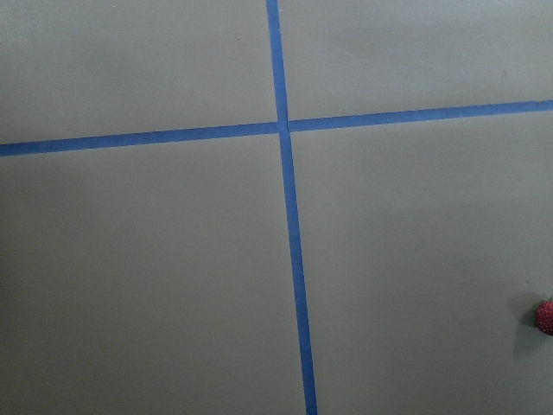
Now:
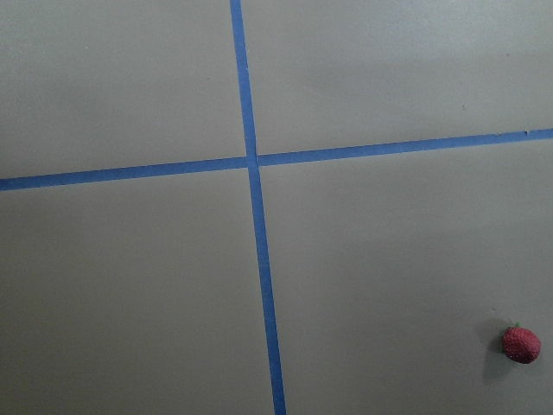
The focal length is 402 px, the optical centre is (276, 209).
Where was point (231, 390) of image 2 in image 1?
[259, 356]
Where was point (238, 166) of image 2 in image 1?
[268, 131]
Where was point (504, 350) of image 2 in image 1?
[537, 323]
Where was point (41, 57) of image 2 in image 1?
[67, 16]
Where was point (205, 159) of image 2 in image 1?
[235, 124]
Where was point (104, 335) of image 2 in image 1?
[134, 299]
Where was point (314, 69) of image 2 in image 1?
[348, 30]
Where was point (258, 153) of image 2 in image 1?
[290, 118]
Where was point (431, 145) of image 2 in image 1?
[469, 112]
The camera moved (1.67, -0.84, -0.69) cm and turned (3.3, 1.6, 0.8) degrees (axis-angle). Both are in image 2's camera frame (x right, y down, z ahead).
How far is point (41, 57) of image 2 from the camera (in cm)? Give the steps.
Same point in image 1: (67, 16)
Lens distortion: small
Without the rotation = (67, 16) rotated by (-3.3, -1.6, -0.8) degrees = (56, 44)
Disparity in x = 56 - 41 = 15 px
Pixels from centre = 56 - 276 = -220 px
Depth = (focal length * move right - pixels from centre * move ahead) / disparity = (402 * 1.67 - (-220) * (-0.69)) / 15 = (671.34 - 151.8) / 15 = 519.54 / 15 = 34.6 cm
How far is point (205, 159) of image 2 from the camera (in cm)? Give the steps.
Same point in image 1: (235, 124)
Lens distortion: small
Without the rotation = (235, 124) rotated by (-3.3, -1.6, -0.8) degrees = (223, 148)
Disparity in x = 223 - 205 = 18 px
Pixels from centre = 223 - 276 = -53 px
Depth = (focal length * move right - pixels from centre * move ahead) / disparity = (402 * 1.67 - (-53) * (-0.69)) / 18 = (671.34 - 36.57) / 18 = 634.77 / 18 = 35.3 cm
